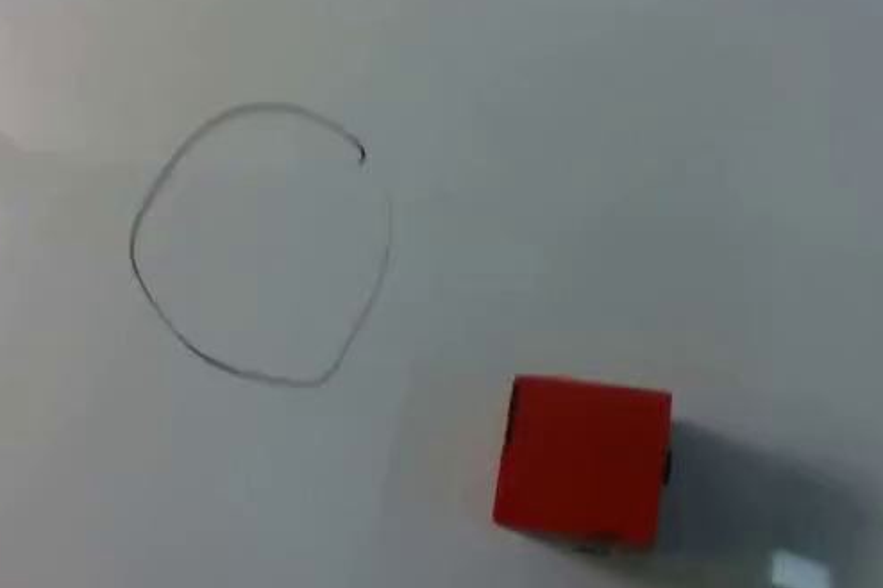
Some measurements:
Operator: How far from the camera would you say the hand-drawn black circle at pixel (247, 109) is in mm?
Robot: 431 mm
Operator: I'd like to know the width of the red cube at pixel (585, 442). Report lengths in mm.
Robot: 48 mm
